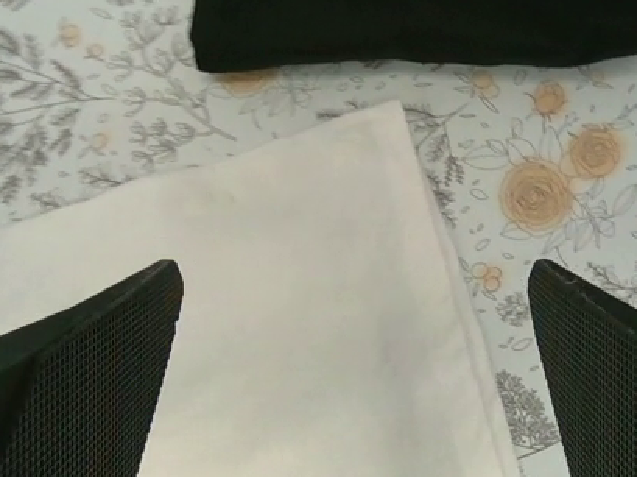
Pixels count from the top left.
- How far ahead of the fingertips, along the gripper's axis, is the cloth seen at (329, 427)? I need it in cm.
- around 3.5cm
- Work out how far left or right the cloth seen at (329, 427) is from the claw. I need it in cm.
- 1.5cm left
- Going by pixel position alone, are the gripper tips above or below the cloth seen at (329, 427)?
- above
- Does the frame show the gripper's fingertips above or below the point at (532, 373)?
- above
